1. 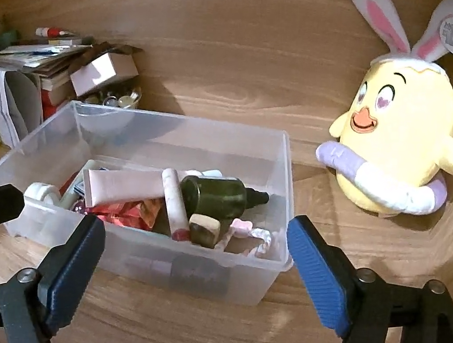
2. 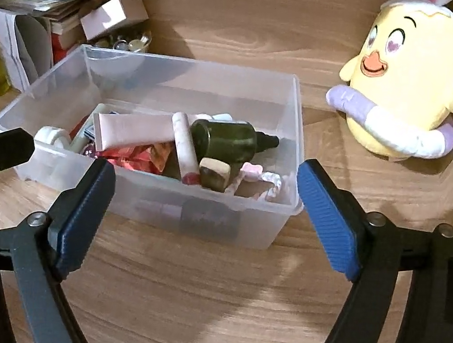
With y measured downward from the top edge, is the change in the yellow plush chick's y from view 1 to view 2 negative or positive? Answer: negative
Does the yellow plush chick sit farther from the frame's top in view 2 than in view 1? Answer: no
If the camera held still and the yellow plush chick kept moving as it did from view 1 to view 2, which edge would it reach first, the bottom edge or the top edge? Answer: the top edge
